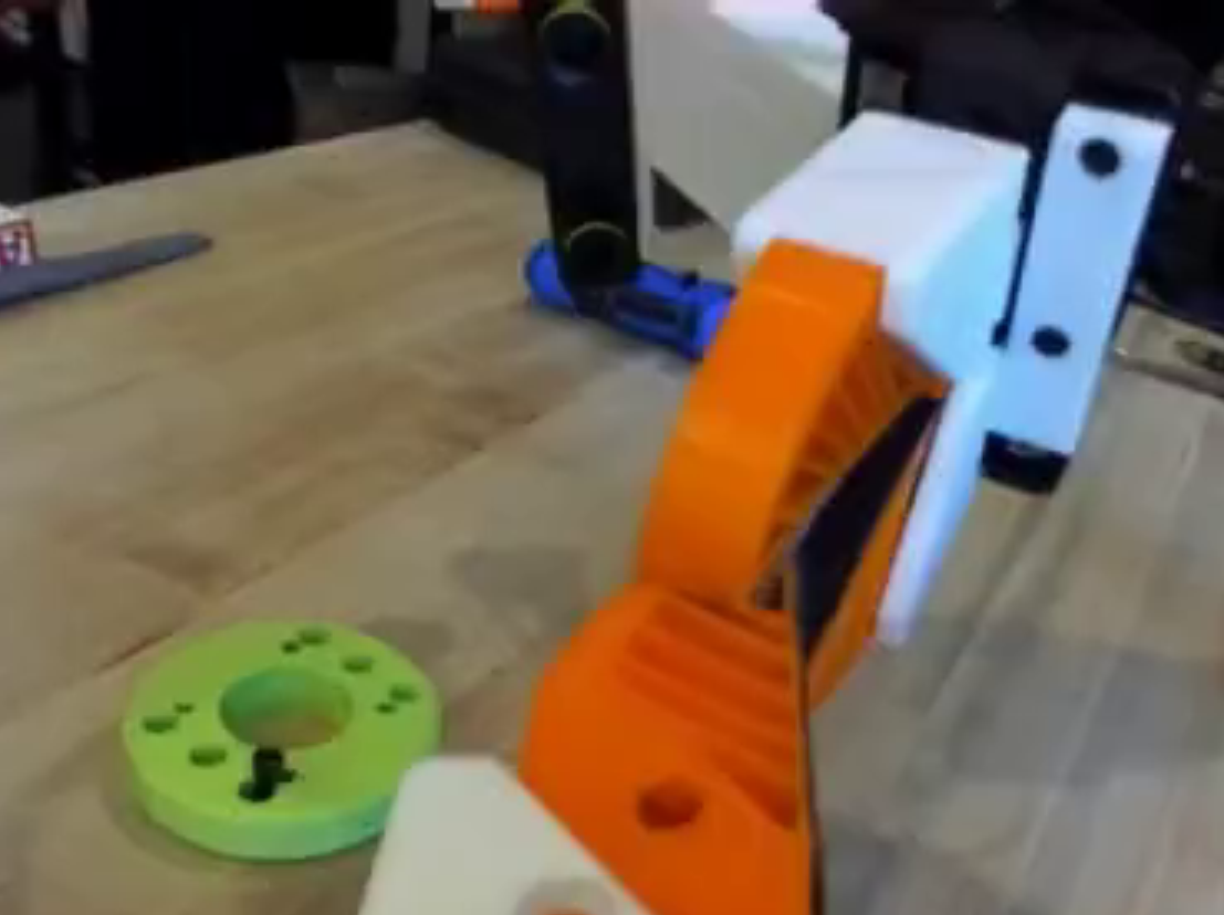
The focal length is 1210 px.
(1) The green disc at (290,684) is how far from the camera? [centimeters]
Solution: 37.2 centimeters
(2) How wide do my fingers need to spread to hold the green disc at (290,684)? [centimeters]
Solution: 8.5 centimeters
